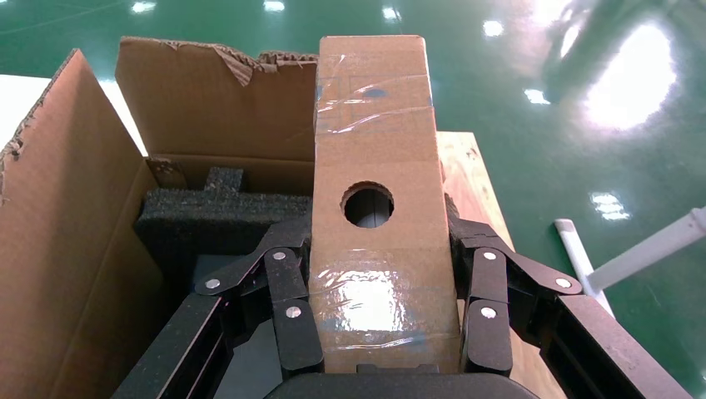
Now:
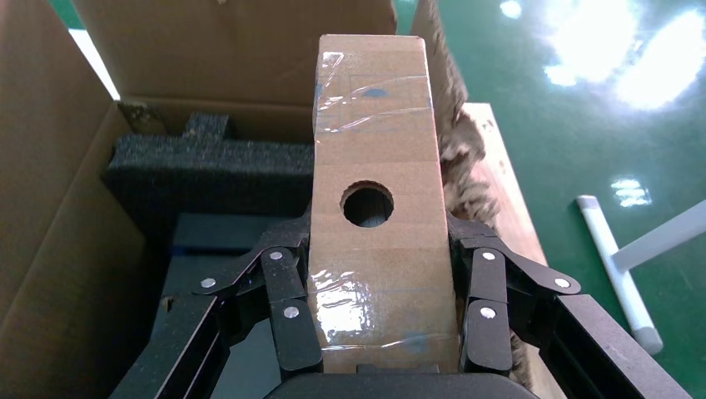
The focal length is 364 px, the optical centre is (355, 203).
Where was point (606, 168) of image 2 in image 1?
[582, 192]
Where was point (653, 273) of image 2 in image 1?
[625, 292]
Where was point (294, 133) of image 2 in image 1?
[300, 186]
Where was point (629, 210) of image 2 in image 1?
[603, 233]
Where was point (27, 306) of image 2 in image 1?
[80, 345]
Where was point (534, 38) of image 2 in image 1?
[514, 68]
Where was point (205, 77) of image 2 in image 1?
[224, 139]
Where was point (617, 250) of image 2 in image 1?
[592, 271]
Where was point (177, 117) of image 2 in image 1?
[197, 170]
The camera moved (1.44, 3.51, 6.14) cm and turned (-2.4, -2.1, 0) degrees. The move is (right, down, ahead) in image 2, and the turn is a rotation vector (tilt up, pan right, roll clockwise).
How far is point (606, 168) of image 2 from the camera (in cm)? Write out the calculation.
Match in image 1: (582, 192)
Lens distortion: small
With the camera's turn undone = (582, 192) rotated by (2.4, 2.1, 0) degrees = (601, 176)
Shift in y = 176 − 168 = 8 px, too small to triangulate
Depth by eye ≈ 161.7 cm
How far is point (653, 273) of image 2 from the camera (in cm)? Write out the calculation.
Match in image 1: (625, 292)
Lens distortion: small
With the camera's turn undone = (625, 292) rotated by (2.4, 2.1, 0) degrees = (644, 278)
Shift in x = 644 − 653 = -9 px, too small to triangulate
Depth by eye ≈ 132.1 cm
